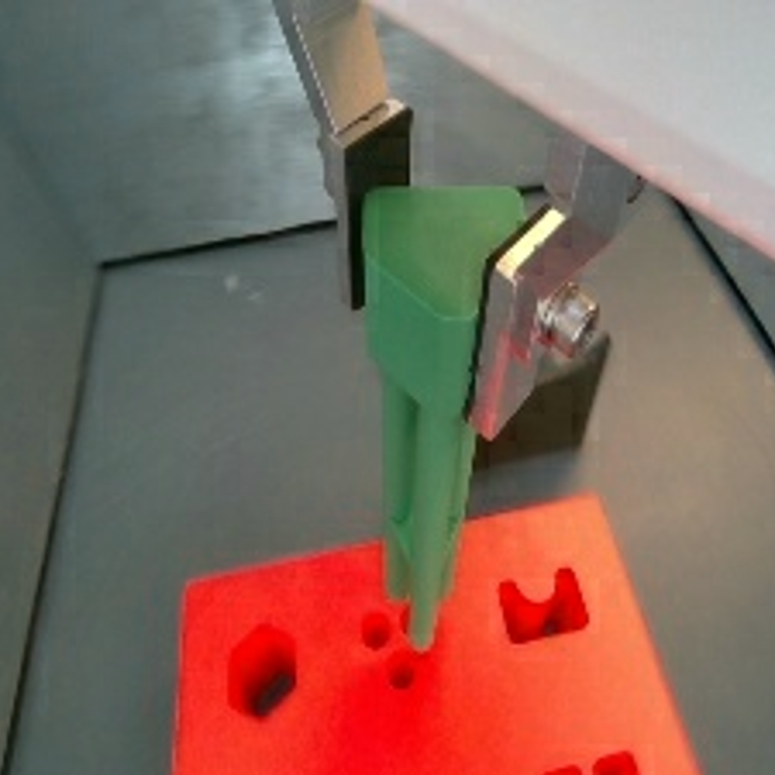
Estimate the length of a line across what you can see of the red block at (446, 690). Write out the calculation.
Physical span ≈ 23.0 cm
Edges: (180, 690), (666, 690)
Span in the image = 666 - 180 = 486 px
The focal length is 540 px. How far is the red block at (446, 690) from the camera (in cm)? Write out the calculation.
Distance = focal length · physical span / span in the image = 540 · 23.0 / 486 = 25.6 cm
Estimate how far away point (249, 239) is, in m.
0.502
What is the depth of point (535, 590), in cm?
27.7
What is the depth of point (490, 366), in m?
0.122
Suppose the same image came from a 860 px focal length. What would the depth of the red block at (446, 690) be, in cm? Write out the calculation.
Distance = focal length · physical span / span in the image = 860 · 23.0 / 486 = 40.7 cm
